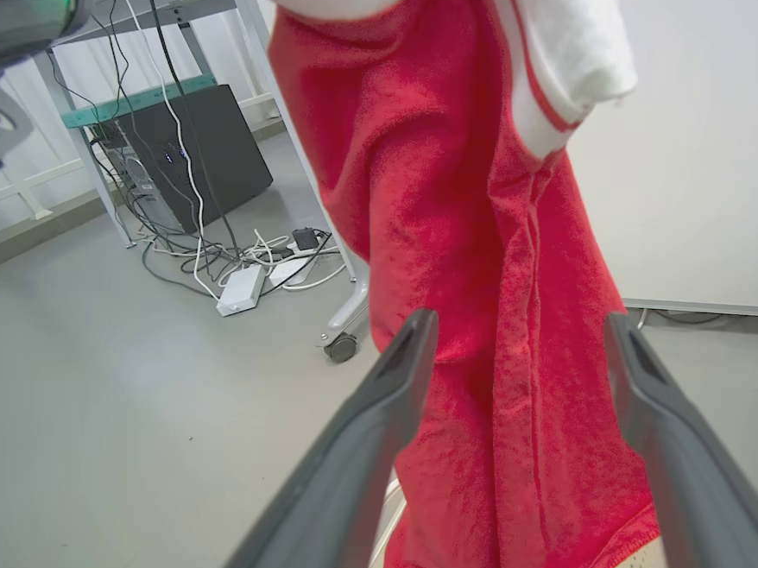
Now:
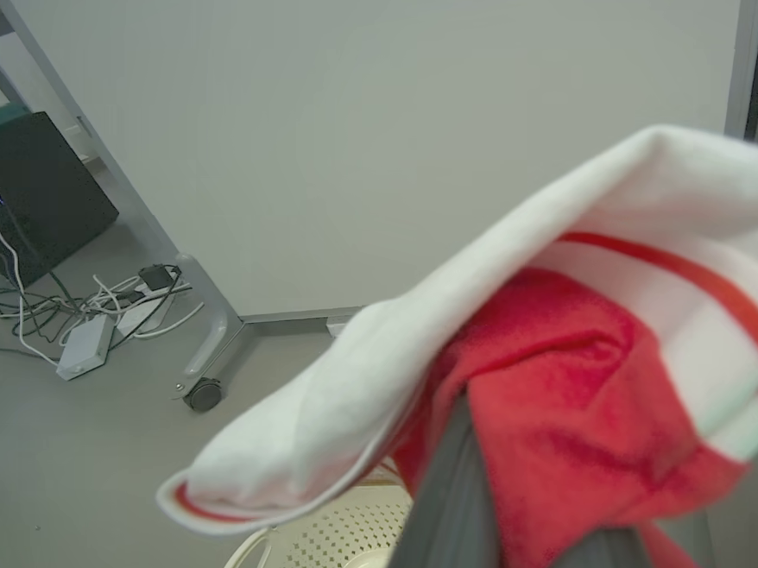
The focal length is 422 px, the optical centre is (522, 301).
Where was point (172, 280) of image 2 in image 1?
[318, 243]
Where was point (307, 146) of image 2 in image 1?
hidden
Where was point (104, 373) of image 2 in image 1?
[254, 315]
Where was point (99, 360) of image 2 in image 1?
[252, 303]
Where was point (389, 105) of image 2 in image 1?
hidden
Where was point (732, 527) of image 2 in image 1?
out of view
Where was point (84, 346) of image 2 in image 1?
[241, 289]
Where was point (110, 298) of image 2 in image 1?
[265, 251]
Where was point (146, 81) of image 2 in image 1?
hidden
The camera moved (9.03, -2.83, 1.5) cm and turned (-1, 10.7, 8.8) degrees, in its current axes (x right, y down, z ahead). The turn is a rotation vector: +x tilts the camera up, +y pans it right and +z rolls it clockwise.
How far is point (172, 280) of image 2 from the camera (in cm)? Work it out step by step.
Same point in image 1: (318, 243)
Lens distortion: too large to triangulate
Depth ≈ 121.8 cm
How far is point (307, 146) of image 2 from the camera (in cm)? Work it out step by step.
Same point in image 1: hidden, so can't triangulate
Depth ≈ 65.8 cm
